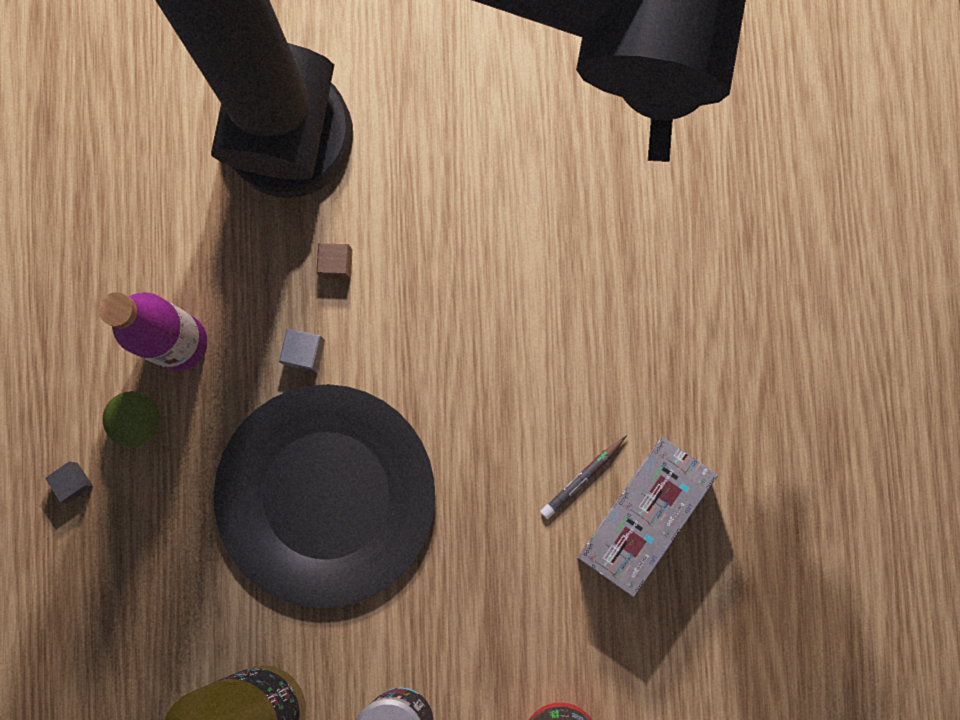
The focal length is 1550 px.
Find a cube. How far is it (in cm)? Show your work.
Position in the image: (301, 350)
Endpoints: (283, 346), (321, 354)
Span in the image = sqrt((321 - 283)^2 + (354 - 346)^2) = 39 px
Real span: about 3.9 cm
Depth = focal length * real span / span in the image = 1550 * 3.9 / 39 = 155.0 cm
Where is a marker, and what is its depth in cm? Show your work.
Position in the image: (580, 480)
Endpoints: (543, 515), (626, 435)
Span in the image = sqrt((626 - 543)^2 + (515 - 435)^2) = 115 px
Real span: about 11.5 cm
Depth = focal length * real span / span in the image = 1550 * 11.5 / 115 = 155.0 cm
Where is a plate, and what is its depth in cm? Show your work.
Position in the image: (324, 496)
Endpoints: (324, 384), (324, 607)
Span in the image = 607 - 384 = 223 px
Real span: about 22.3 cm
Depth = focal length * real span / span in the image = 1550 * 22.3 / 223 = 155.0 cm
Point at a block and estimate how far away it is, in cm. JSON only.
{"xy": [334, 261], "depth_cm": 156.6}
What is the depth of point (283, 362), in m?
1.554
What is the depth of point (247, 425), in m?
1.569
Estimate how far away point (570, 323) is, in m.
1.579
